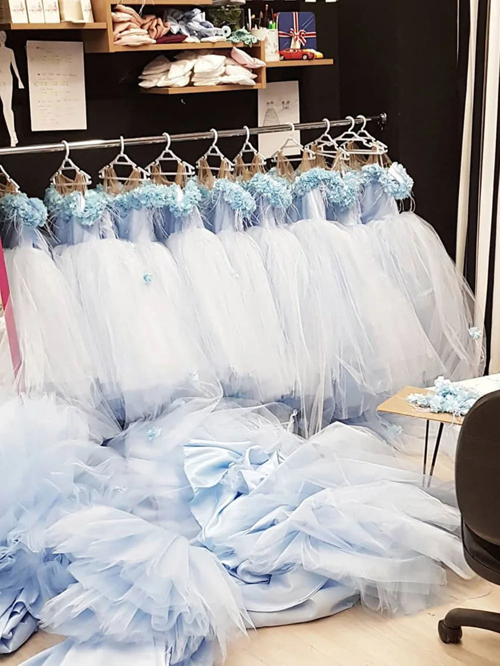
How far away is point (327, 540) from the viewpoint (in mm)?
2424

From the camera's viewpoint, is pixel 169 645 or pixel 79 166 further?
pixel 79 166

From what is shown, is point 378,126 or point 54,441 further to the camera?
point 378,126

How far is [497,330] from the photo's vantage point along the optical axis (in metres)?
3.73

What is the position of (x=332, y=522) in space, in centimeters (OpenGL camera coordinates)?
(24, -55, -245)

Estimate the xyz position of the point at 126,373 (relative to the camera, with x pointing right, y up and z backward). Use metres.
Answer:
(-0.40, -0.13, -2.74)

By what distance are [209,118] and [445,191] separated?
1.14 meters

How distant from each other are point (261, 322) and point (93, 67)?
1102 millimetres

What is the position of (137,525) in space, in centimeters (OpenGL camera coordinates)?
(-31, -54, -238)

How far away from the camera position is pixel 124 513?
96.4 inches

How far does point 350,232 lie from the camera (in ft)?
10.8

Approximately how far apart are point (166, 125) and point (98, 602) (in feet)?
6.12

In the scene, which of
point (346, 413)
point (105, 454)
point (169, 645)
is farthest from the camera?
point (346, 413)

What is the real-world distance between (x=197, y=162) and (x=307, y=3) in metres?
0.98

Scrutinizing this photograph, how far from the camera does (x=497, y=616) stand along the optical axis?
2.19 meters

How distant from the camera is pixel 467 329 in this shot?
3402mm

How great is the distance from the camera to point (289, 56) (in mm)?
3365

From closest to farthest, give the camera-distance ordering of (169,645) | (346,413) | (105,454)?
1. (169,645)
2. (105,454)
3. (346,413)

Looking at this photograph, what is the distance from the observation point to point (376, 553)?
94.6 inches

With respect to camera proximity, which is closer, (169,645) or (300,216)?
(169,645)

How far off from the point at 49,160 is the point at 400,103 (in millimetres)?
1469

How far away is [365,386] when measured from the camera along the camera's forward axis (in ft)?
10.4

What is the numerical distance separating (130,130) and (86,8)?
549 millimetres
